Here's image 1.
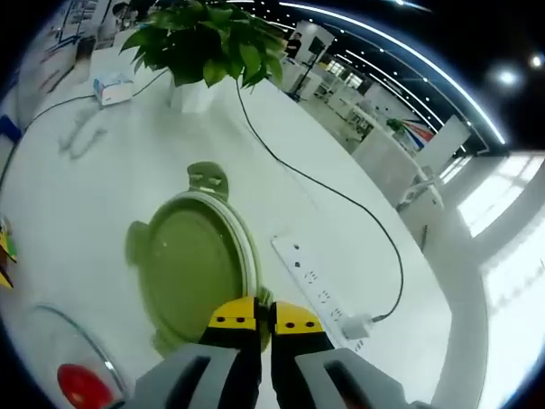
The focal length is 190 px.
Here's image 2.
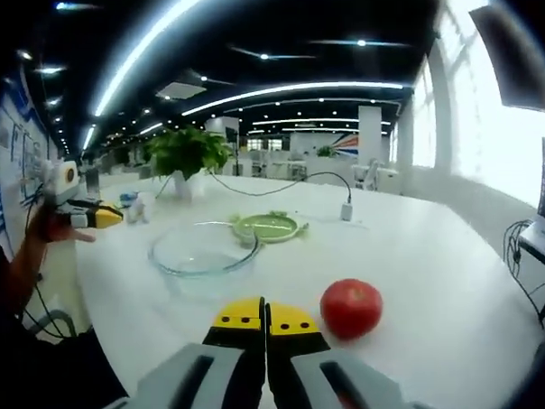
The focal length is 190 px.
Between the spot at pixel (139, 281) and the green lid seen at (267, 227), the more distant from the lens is the green lid seen at (267, 227).
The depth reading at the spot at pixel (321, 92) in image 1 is 162.6 inches.
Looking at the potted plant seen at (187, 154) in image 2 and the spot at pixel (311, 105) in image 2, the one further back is the spot at pixel (311, 105) in image 2.
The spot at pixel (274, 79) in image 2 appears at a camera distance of 143.1 inches.
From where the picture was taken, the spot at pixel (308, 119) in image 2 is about 206.1 inches away.
